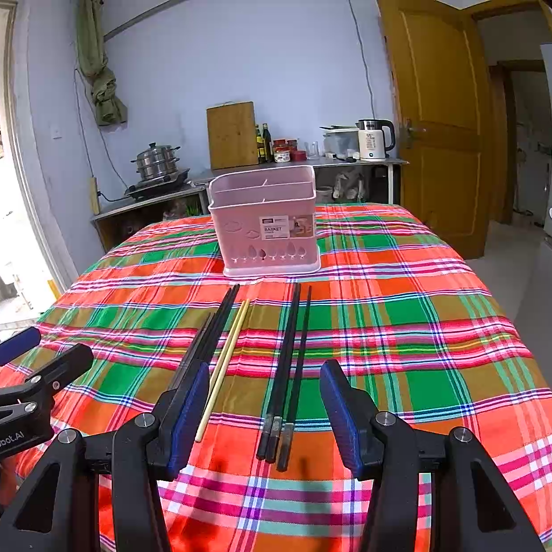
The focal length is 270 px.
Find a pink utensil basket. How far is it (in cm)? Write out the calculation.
Pixel: (263, 213)
Endpoints: (214, 225), (314, 219)
Span in the image = √((314 - 214)² + (225 - 219)²) = 100 px
True span ≈ 13.9 cm
Depth = focal length × true span / span in the image = 270 × 13.9 / 100 = 37.5 cm
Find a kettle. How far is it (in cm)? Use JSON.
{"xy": [371, 135], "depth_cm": 116.9}
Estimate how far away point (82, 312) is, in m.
0.392
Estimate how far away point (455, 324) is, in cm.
24.6
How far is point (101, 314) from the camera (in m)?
0.379
